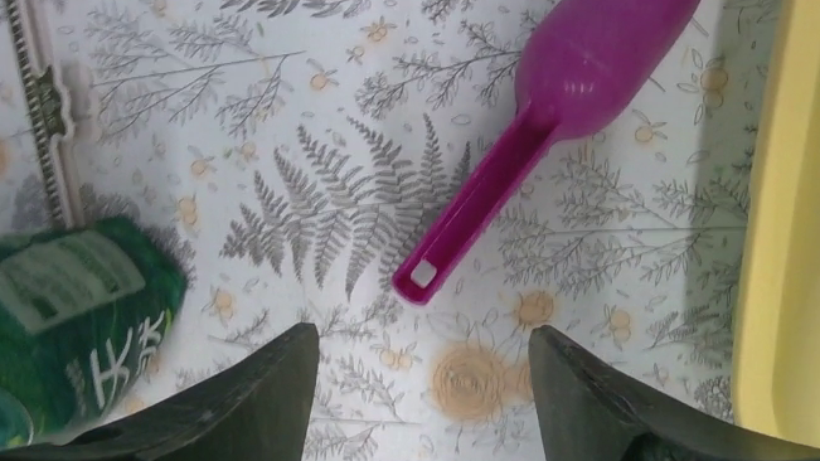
<question>is it lined up with the purple scoop at <600, 43> within 3.5 centimetres or not</question>
<answer>no</answer>
<question>Relative to the gripper, how far over to the left or right is the green bag at <29, 316>?</question>
<answer>17.4 centimetres left</answer>
<question>Given the gripper's current pointing direction, how far ahead of the fingertips is the green bag at <29, 316>?</question>
<answer>5.4 centimetres</answer>
